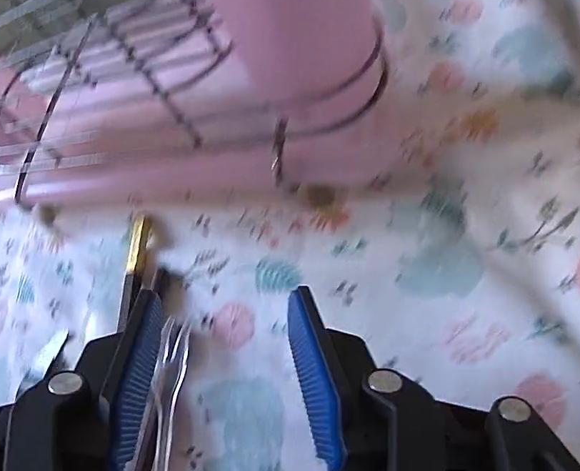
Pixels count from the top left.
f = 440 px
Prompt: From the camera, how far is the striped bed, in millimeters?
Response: This image doesn't seem to have a striped bed in it.

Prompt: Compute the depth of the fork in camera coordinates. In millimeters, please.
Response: Along the camera's viewing axis, the fork is 191 mm out.

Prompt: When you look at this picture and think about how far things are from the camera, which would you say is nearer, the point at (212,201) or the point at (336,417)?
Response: Comparing the point at (212,201) with the point at (336,417), the nearer to the camera is the point at (336,417).

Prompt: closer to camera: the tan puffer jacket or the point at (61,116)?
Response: No tan puffer jacket in view, so I can't say.

